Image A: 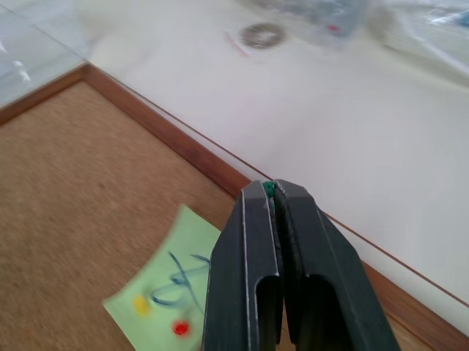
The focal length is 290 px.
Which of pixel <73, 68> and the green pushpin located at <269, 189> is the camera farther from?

Pixel <73, 68>.

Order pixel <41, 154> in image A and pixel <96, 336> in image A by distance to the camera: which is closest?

Pixel <96, 336> in image A.

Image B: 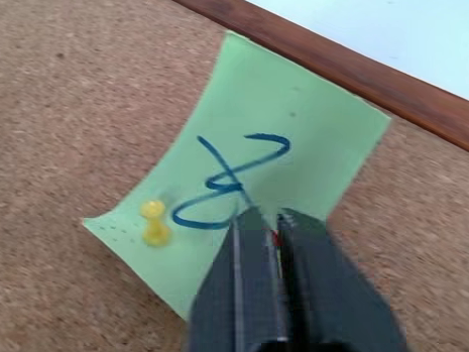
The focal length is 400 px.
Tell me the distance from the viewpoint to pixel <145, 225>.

4.6 inches.

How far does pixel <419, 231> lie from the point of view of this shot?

4.8 inches.

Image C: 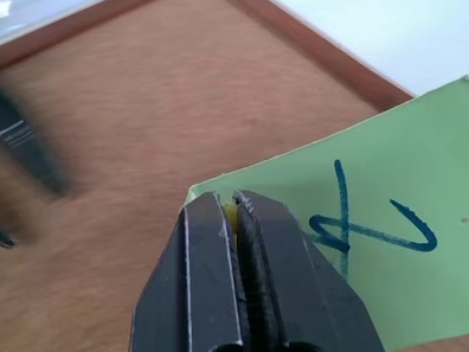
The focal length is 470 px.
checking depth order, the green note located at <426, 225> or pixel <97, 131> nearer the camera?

The green note located at <426, 225>.

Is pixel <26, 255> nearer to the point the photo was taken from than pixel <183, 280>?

No.

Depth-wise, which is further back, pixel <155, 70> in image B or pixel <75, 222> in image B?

Pixel <155, 70> in image B.

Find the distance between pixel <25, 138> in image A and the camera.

9.4 inches.

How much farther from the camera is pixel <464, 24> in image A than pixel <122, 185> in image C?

1.9 inches.

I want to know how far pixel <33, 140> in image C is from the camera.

7.6 inches.

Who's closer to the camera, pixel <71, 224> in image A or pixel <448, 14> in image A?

Pixel <71, 224> in image A.

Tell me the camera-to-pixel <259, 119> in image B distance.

5.5 inches.

